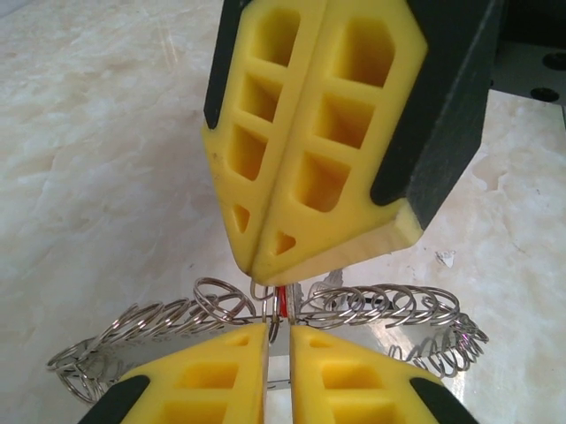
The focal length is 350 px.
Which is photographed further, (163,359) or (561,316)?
(561,316)

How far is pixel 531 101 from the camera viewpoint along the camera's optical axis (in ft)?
1.245

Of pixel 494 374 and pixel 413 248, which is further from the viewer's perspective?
pixel 413 248

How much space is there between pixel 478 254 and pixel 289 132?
0.250 metres

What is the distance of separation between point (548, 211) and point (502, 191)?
38 millimetres

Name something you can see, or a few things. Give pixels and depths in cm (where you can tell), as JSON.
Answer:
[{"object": "keyring", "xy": [371, 305]}, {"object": "bench", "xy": [87, 132], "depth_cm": 33.5}]

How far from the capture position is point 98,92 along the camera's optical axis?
37.4cm

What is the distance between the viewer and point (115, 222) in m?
0.273

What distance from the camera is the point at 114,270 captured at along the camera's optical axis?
9.79 inches

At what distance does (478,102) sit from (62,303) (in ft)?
0.859

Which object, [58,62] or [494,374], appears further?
[58,62]

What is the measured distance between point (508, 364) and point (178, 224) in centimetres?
24.5

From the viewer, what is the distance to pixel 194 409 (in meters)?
0.060

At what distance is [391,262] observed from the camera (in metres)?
0.256

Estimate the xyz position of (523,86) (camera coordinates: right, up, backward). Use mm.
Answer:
(64, 34, -90)

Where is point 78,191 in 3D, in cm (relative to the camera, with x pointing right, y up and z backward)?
(-16.8, 2.0, -29.1)

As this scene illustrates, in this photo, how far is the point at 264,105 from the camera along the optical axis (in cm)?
7.9

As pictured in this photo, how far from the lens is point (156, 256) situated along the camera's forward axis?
0.256m
